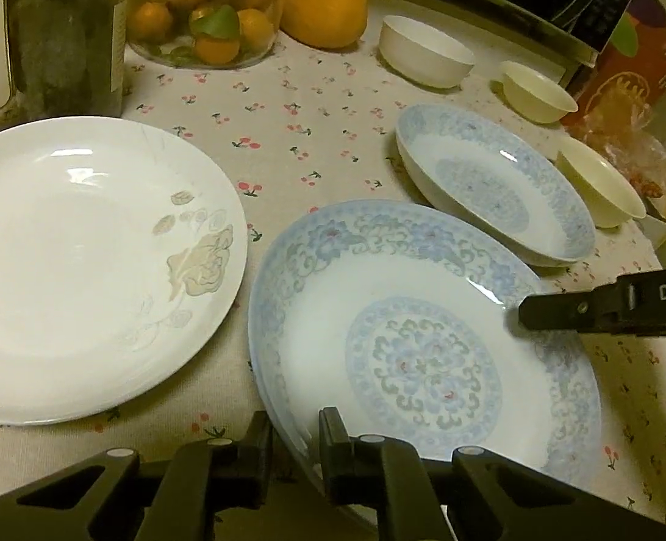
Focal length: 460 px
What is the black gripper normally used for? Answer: It is used to grasp and hold objects.
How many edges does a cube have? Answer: Twelve edges
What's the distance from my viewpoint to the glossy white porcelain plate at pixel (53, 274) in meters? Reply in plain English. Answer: 0.173 m, roughly.
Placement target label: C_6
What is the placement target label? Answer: C_6
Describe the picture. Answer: Black gripper fingers reach toward a blue-patterned plate on a table with a cherry-print cloth, with other dishes and orange fruit around it.
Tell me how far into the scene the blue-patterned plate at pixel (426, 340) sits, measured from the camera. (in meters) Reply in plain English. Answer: Estimated at 0.209 m.
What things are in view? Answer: Plates, bowls, orange fruit, a patterned tablecloth
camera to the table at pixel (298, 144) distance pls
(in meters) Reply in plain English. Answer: Somewhere near 0.293 m.
